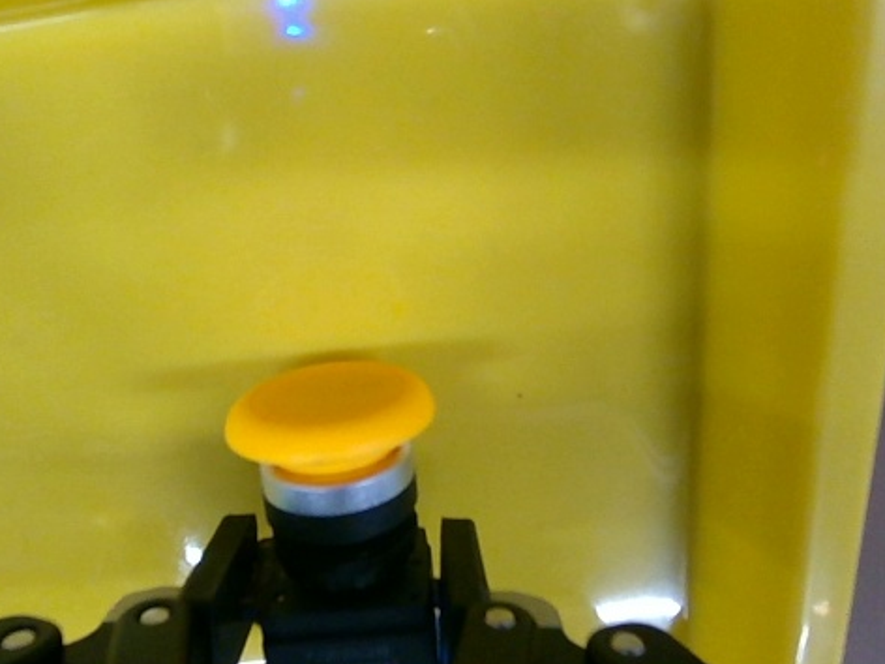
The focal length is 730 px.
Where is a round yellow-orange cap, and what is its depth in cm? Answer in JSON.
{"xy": [323, 421], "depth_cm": 13.3}
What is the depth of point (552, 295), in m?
0.159
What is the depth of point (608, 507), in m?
0.184
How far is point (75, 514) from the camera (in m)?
0.170
